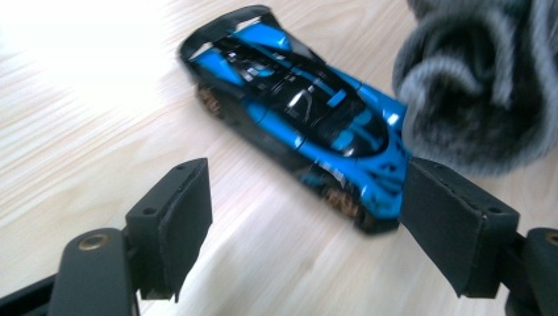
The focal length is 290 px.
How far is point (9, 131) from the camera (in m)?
0.153
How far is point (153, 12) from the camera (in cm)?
21.9
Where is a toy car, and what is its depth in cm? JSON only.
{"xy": [320, 121], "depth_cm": 14.0}
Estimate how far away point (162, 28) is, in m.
0.209
